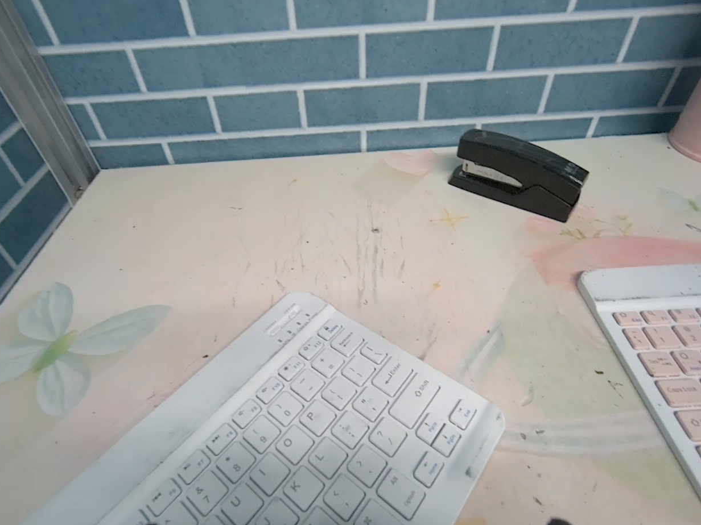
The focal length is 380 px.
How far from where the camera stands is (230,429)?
18.9cm

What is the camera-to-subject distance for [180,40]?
341 millimetres

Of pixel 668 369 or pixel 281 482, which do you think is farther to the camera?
pixel 668 369

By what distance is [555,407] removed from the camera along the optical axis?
7.41 inches

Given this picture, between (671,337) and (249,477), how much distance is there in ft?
0.787

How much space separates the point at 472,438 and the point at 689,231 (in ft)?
0.793

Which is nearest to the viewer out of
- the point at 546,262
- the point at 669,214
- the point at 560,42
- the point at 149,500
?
the point at 149,500

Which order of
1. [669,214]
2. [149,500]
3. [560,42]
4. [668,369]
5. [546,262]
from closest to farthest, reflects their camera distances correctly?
[149,500] < [668,369] < [546,262] < [669,214] < [560,42]

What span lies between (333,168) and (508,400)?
0.262 metres

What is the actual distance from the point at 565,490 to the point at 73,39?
448 millimetres

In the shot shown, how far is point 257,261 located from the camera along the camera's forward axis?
28.4cm

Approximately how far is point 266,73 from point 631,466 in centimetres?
37.3

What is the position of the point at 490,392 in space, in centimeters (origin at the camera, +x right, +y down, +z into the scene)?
(7.5, 6.6, 19.7)

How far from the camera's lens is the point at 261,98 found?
371mm

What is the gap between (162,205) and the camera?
351mm

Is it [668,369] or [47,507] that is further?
[668,369]

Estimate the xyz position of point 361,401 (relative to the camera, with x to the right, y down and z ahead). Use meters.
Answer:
(0.006, 0.070, 0.197)

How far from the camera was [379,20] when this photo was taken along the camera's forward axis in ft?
1.132

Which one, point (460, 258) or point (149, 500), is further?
point (460, 258)

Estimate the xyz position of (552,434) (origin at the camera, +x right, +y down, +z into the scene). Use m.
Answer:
(0.099, 0.080, 0.179)

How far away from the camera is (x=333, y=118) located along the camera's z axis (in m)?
0.388

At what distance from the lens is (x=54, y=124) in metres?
0.366

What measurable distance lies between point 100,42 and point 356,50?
0.690 ft
